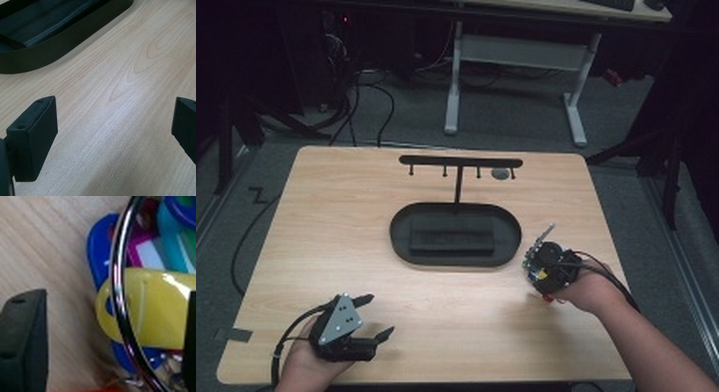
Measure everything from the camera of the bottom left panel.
The spot at pixel (x=103, y=200) is at a depth of 13 cm.
In camera coordinates, the spot at pixel (x=92, y=206) has a depth of 13 cm.
By my estimate, the yellow tag @ (x=158, y=305) is 12 cm from the camera.
The scene depth at the spot at pixel (x=187, y=206) is 12 cm.
Relative to the camera, the spot at pixel (x=16, y=196) sits at a depth of 12 cm.
Looking through the camera, the spot at pixel (x=130, y=381) is about 13 cm away.
